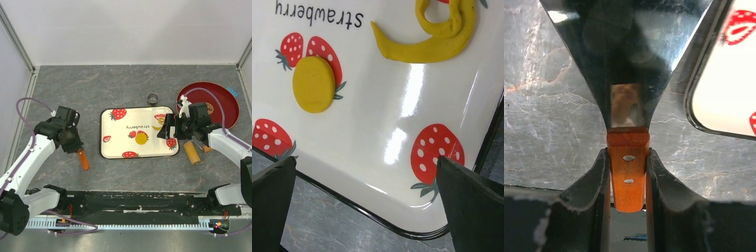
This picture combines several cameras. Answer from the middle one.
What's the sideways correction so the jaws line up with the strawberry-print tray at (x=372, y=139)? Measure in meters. 0.005 to the right
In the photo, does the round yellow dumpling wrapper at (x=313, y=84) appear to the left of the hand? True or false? True.
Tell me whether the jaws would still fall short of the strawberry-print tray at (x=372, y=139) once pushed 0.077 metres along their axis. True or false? False.
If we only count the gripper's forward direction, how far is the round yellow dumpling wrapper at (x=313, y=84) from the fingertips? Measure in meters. 0.100
